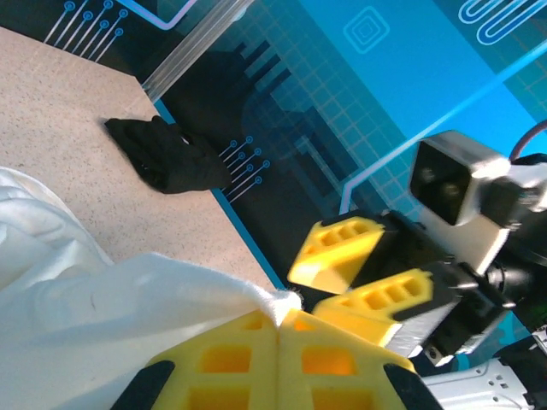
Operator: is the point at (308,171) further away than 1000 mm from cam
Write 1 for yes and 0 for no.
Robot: 0
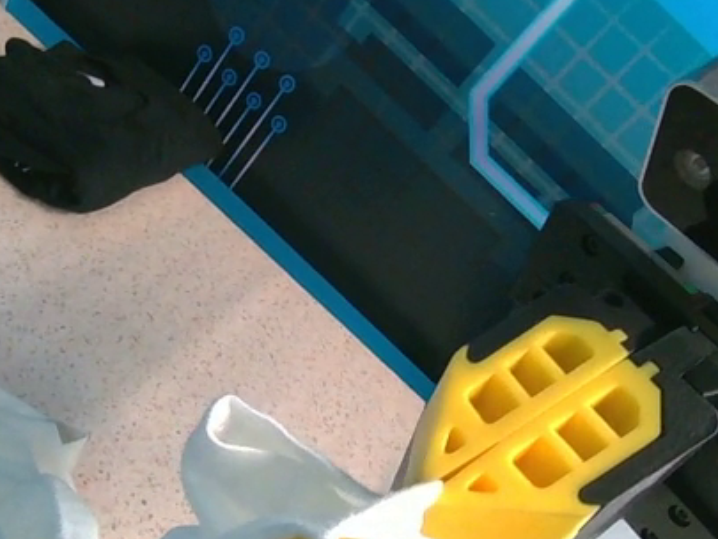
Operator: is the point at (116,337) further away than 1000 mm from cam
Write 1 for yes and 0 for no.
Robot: 0
